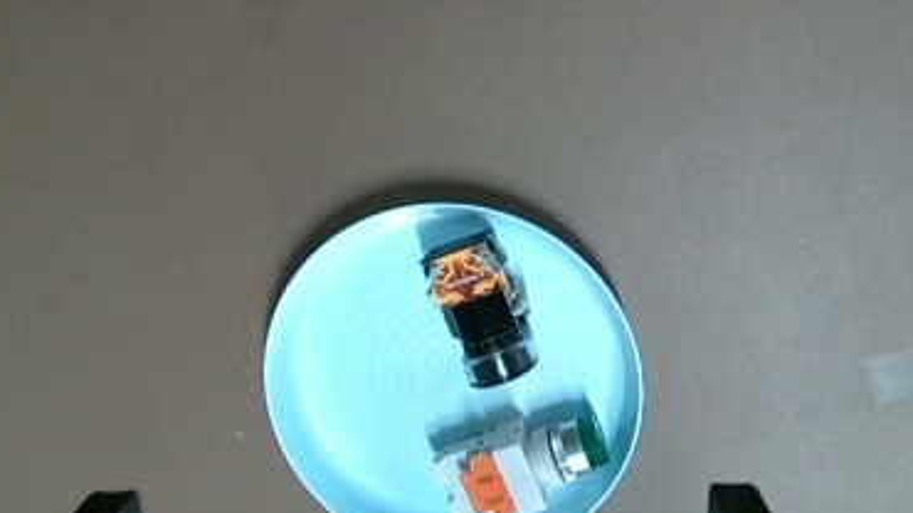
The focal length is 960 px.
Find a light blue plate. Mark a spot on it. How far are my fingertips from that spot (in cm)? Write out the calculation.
Where the fingertips would meet: pixel (432, 507), depth ~ 16.4 cm
Light blue plate: pixel (366, 383), depth ~ 47.8 cm
Ahead = object depth - fingertip depth = 47.8 - 16.4 = 31.4 cm
Right of the fingertips ~ -5.2 cm
Down from the fingertips ~ 5.6 cm
Total distance = sqrt(ahead**2 + right**2 + down**2) = sqrt(31.4**2 + (-5.2)**2 + 5.6**2) = 32.3 cm
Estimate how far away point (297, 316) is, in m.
0.470
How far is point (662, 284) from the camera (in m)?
0.454
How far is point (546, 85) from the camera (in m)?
0.442
